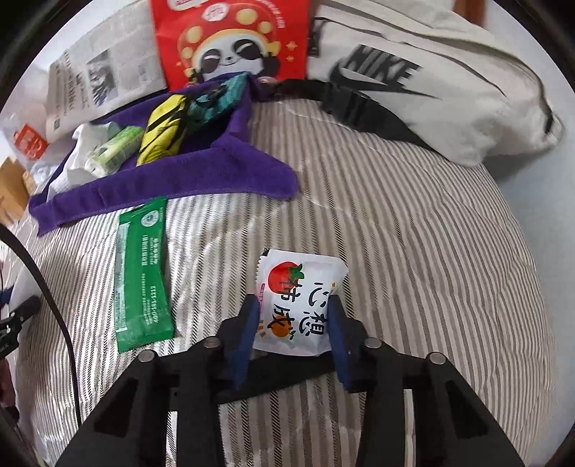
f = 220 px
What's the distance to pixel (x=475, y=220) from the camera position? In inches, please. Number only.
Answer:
6.3
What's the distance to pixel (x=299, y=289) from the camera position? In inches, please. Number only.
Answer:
4.3
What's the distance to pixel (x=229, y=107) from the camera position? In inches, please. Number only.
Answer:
7.1
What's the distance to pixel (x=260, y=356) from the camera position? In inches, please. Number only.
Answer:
4.4
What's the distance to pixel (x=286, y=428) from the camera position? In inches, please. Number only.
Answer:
3.5
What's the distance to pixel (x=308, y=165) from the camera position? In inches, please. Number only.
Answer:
7.6
